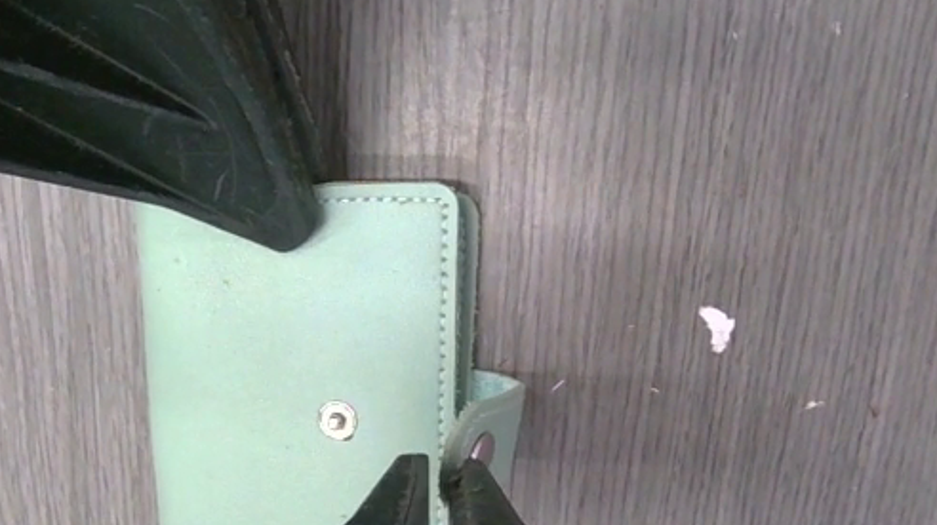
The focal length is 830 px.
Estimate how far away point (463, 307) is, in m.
0.180
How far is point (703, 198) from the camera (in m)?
0.172
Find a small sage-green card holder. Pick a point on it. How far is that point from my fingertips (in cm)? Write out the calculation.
Where the fingertips would meet: at (434, 475), depth ≈ 14.9 cm
Small sage-green card holder: at (311, 379), depth ≈ 18.3 cm
Ahead = object depth − fingertip depth = 18.3 − 14.9 = 3.4 cm
Right of the fingertips ≈ -2.8 cm
Down from the fingertips ≈ -1.7 cm
Distance = √(ahead² + right² + down²) = √(3.4² + (-2.8)² + (-1.7)²) = 4.7 cm
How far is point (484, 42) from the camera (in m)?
0.172
